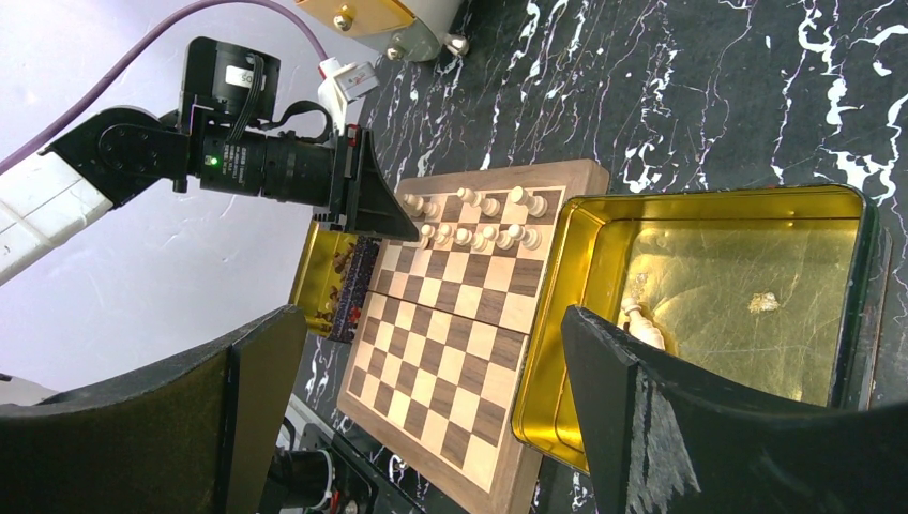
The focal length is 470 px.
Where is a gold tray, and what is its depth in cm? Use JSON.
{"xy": [729, 259], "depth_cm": 27.9}
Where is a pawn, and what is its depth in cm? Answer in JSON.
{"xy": [534, 202], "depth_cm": 37.3}
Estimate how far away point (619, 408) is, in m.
0.100
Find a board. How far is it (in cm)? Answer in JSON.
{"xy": [452, 299], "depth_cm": 43.7}
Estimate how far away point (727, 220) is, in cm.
28.6
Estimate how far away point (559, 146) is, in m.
0.421
